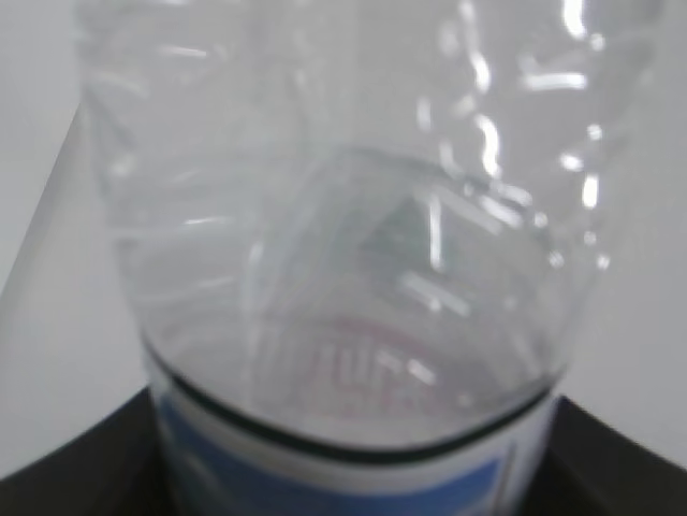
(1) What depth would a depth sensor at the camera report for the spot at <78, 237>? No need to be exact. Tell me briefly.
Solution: Estimated at 442 millimetres.
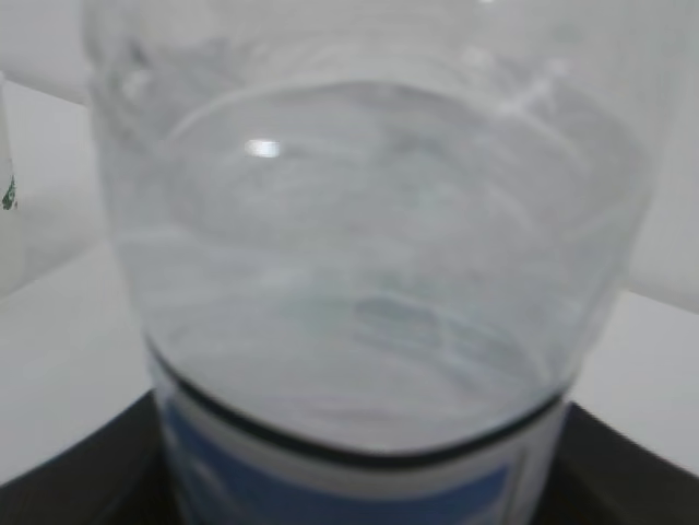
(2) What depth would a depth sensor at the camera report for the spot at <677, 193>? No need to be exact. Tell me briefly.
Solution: Estimated at 332 millimetres.
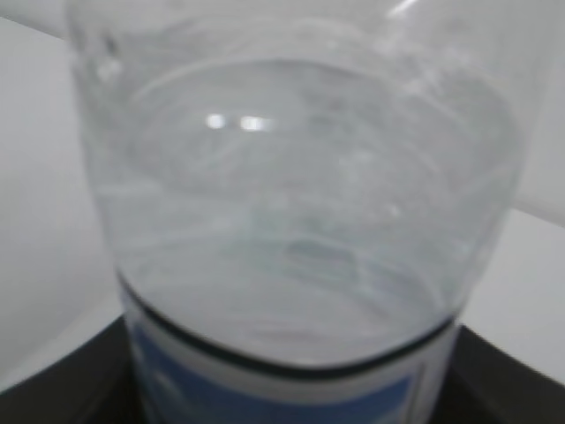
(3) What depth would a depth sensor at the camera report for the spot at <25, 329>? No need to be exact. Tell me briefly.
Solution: Estimated at 249 millimetres.
